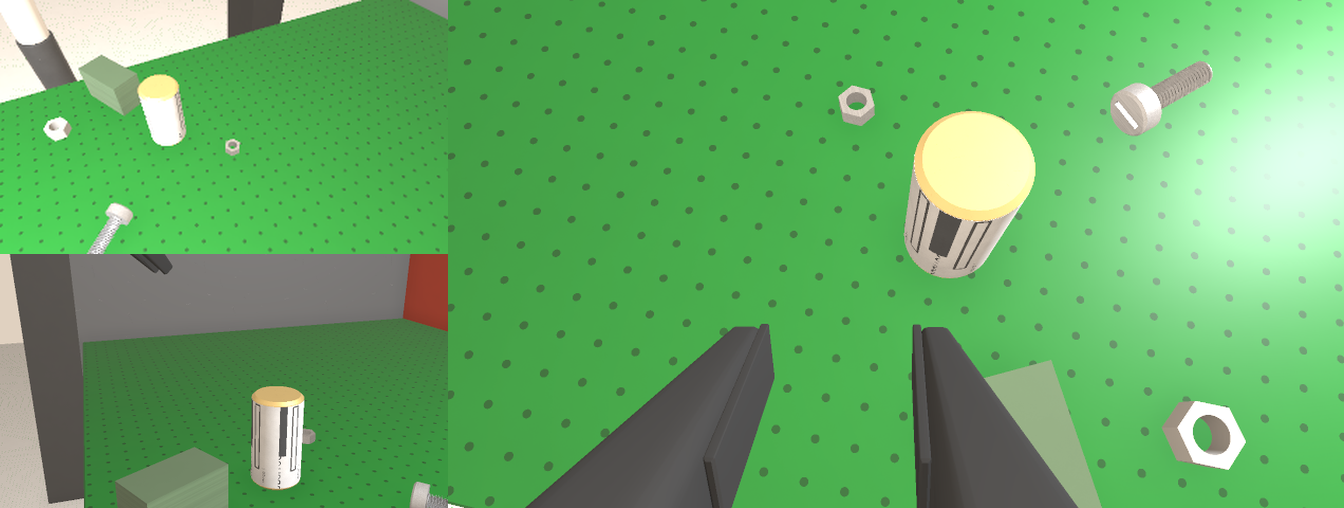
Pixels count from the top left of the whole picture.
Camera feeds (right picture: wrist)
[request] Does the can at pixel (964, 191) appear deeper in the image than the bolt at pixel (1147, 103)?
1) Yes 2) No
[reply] 2
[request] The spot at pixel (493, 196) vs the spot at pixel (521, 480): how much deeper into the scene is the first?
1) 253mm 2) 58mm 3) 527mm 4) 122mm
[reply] 2
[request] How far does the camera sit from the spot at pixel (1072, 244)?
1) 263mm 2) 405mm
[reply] 2
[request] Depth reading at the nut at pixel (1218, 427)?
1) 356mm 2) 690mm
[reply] 1
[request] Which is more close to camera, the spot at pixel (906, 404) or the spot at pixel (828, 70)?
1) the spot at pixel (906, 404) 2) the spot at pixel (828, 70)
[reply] 1
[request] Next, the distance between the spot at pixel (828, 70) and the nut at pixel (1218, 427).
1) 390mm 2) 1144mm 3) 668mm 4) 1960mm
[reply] 1
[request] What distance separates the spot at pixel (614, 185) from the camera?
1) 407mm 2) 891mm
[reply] 1
